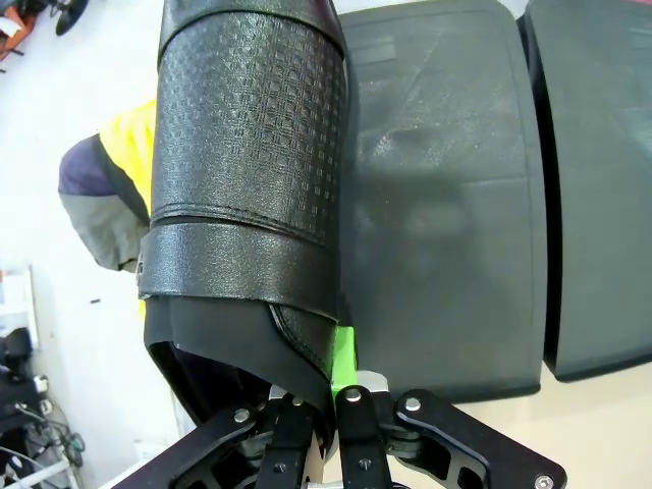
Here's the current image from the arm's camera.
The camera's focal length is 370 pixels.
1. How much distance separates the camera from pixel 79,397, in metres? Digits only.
1.627
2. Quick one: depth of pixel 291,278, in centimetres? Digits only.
9.9
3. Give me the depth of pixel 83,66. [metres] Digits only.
1.627
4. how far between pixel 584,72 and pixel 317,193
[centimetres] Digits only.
18.5
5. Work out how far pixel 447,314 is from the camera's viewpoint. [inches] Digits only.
8.6
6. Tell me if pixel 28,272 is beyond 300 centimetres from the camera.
No
